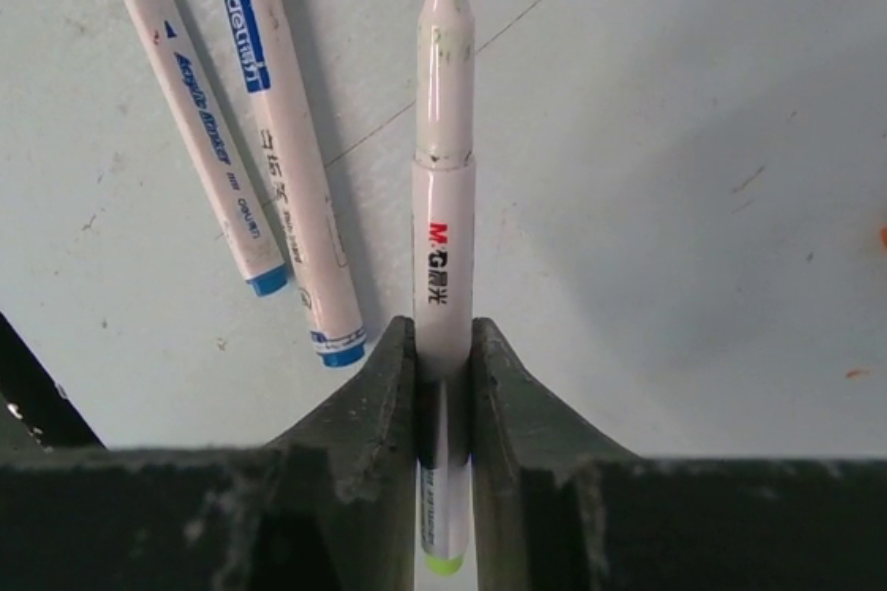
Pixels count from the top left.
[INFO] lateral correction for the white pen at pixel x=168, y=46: Left by 8 centimetres
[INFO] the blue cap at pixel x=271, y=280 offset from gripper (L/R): Left by 5 centimetres
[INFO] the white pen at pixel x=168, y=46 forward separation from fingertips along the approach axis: 8 centimetres
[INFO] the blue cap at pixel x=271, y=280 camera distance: 20 centimetres
